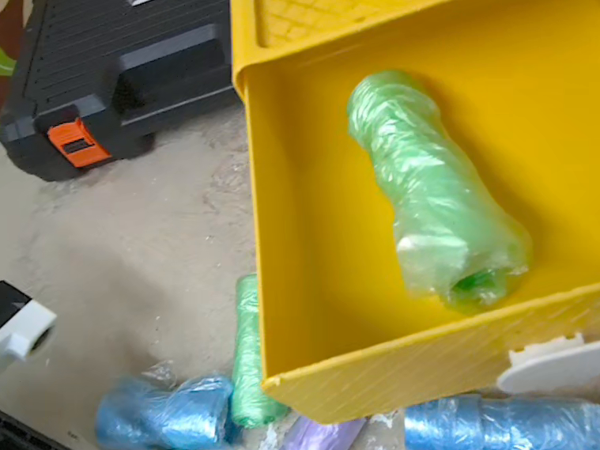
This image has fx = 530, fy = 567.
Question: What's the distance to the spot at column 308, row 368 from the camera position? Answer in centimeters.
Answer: 16.2 cm

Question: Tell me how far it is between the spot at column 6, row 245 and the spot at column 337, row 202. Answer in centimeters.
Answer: 45.0 cm

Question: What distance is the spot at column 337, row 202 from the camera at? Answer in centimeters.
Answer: 25.7 cm

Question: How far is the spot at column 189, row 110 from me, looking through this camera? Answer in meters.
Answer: 0.528 m

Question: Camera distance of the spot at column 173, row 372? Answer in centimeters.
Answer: 43.3 cm

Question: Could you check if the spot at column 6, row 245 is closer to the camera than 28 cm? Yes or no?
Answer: No

